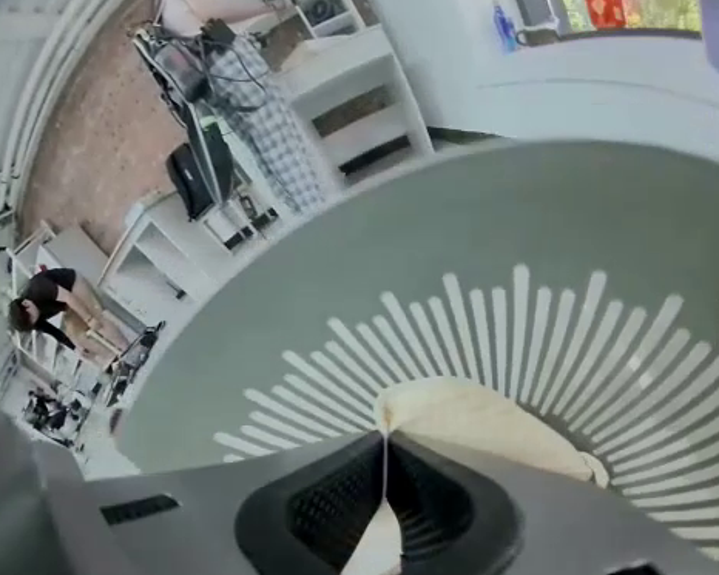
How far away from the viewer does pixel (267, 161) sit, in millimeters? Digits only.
948
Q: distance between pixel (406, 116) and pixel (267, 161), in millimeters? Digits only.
958
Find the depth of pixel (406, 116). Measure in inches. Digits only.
52.7
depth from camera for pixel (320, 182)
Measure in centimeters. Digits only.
114.8
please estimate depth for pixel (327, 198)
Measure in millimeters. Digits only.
1187
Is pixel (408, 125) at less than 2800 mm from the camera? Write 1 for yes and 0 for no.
1
